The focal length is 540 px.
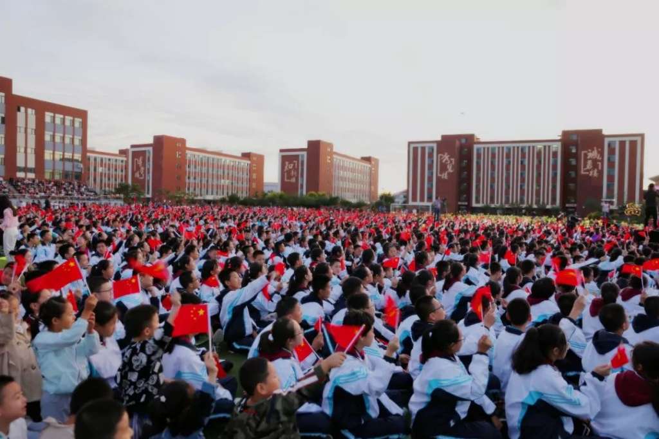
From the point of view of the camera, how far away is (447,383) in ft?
10.8

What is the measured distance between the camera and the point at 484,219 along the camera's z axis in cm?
3008

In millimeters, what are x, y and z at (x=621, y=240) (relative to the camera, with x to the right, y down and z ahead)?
(7469, 535, 13883)

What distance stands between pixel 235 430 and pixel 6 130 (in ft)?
171

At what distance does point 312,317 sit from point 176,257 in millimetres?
4163

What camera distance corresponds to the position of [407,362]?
5012mm

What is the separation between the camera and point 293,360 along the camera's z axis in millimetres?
3648

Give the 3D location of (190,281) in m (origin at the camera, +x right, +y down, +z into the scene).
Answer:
(-1.46, 0.65, 5.67)

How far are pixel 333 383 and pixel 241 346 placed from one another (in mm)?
2783

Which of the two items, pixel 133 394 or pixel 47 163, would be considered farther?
pixel 47 163

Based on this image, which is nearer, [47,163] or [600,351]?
[600,351]

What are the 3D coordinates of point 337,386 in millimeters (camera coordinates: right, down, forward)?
(51, 1065, 3459)

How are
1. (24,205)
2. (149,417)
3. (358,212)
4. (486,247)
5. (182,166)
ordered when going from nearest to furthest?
(149,417) → (486,247) → (24,205) → (358,212) → (182,166)

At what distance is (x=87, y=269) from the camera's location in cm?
751

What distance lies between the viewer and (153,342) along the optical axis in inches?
142

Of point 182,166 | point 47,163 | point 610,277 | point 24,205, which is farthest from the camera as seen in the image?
point 182,166

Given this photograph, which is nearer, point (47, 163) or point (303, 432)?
point (303, 432)

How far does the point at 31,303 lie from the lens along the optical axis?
4.56 metres

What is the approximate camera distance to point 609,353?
392 centimetres

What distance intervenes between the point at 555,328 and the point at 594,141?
57424 mm

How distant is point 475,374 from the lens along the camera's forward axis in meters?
3.52

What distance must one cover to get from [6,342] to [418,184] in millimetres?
61576

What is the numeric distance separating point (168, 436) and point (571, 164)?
200ft
